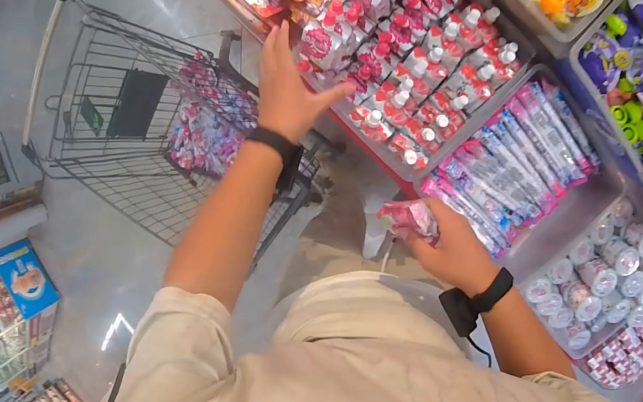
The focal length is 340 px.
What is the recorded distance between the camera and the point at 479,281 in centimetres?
38.3

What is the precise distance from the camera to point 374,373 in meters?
0.274

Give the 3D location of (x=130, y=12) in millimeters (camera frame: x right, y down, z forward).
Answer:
(-1025, -915, 1352)

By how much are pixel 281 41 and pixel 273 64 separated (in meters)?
0.035

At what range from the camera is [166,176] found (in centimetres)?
106.6

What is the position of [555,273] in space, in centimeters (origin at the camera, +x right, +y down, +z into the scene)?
(42.8, 15.3, 51.6)

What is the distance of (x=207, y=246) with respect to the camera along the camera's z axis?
0.359 meters

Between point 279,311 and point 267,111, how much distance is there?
1.221 ft

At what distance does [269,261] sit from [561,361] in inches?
52.89

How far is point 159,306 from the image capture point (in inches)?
11.67

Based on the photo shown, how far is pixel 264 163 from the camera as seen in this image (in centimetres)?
41.1

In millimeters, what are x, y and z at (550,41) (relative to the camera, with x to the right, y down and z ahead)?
(372, -250, 414)

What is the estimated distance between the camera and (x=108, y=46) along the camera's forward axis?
2.194ft

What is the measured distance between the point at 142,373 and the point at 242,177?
0.249m

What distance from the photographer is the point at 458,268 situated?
393 mm

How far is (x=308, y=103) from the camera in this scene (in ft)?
1.420
